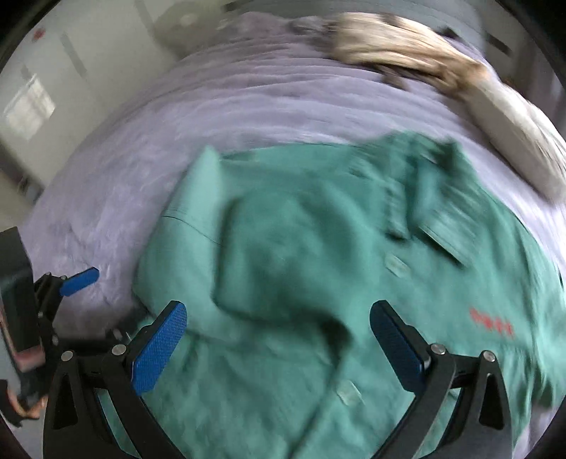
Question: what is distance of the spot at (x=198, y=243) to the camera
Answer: 9.1 inches.

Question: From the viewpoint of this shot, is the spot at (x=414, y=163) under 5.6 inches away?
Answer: No.

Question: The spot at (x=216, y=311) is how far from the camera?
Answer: 7.9 inches.

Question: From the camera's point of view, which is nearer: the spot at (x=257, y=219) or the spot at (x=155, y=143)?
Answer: The spot at (x=257, y=219).

